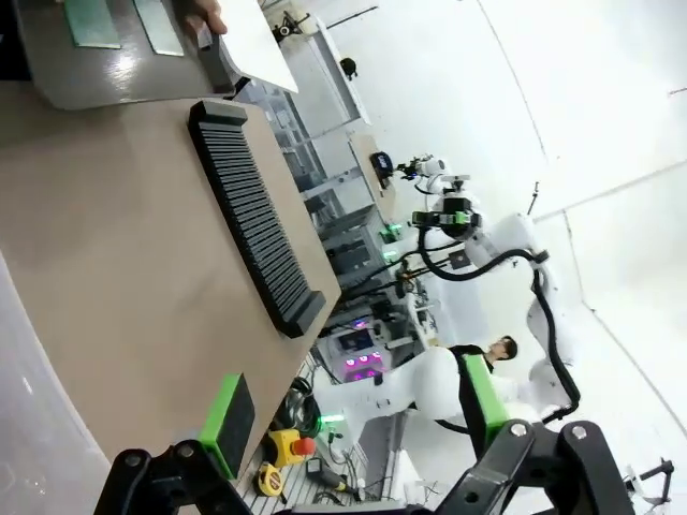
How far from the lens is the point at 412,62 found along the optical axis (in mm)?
3861

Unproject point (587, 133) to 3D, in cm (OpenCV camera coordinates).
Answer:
(280.7, -148.7, 367.8)

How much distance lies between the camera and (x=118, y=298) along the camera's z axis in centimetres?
40.1

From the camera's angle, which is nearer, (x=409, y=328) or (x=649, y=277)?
(x=409, y=328)

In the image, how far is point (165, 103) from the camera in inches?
23.78

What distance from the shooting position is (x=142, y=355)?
0.41 metres

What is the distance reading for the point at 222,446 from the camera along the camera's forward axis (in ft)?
0.35

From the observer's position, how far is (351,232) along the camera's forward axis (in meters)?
2.65

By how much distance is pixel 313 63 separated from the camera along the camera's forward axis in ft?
12.54

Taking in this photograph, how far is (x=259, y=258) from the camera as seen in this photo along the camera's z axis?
28.19 inches

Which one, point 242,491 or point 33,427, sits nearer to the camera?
point 33,427

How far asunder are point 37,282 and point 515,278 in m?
4.80

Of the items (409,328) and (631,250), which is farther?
(631,250)

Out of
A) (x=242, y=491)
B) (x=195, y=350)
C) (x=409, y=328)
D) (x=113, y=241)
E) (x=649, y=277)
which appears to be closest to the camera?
(x=113, y=241)

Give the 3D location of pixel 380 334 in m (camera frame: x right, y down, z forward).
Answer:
(0.280, 0.533, 2.874)

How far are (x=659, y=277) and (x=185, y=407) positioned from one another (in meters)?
5.40

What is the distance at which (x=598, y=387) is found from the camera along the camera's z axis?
9.784ft

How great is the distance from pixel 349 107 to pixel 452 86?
1.27 metres

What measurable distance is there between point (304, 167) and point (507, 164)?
2270 mm

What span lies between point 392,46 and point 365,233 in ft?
8.46

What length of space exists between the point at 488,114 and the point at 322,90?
6.068 ft

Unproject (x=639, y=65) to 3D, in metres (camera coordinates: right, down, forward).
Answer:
(3.477, -2.316, 3.171)

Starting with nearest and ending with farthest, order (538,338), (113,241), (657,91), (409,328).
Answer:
(113,241), (538,338), (409,328), (657,91)
